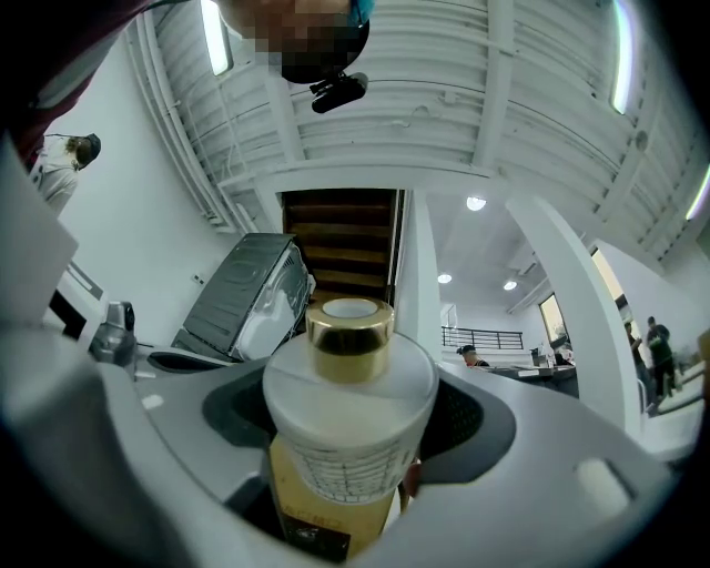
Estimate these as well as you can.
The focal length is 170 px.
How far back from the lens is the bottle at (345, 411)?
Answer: Around 0.06 m.
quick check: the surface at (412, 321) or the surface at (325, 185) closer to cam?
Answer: The surface at (412, 321).
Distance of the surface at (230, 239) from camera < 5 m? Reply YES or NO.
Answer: YES
